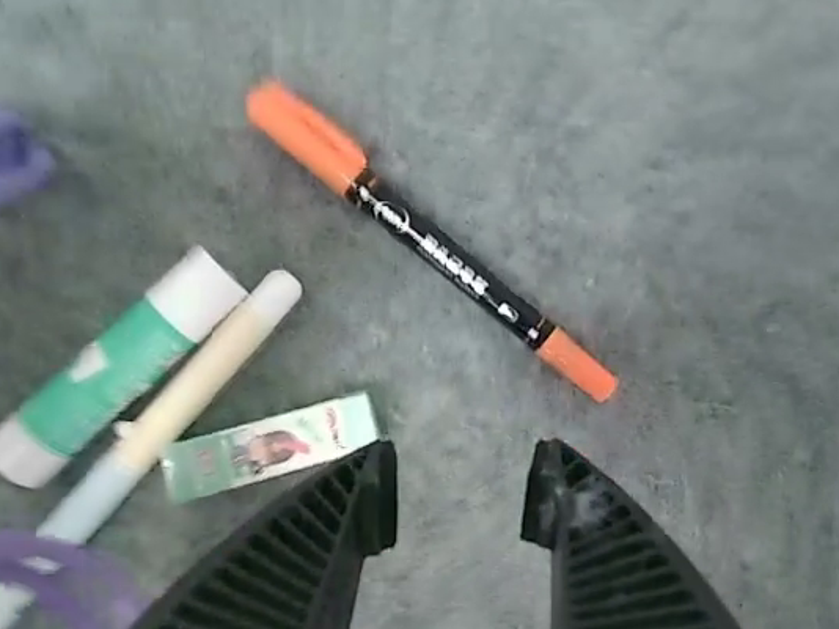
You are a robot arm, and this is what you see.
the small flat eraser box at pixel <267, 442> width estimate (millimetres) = 17
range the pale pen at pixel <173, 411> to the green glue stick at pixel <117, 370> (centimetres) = 2
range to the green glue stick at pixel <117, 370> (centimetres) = 20
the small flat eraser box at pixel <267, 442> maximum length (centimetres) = 6
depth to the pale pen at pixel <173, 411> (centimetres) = 20
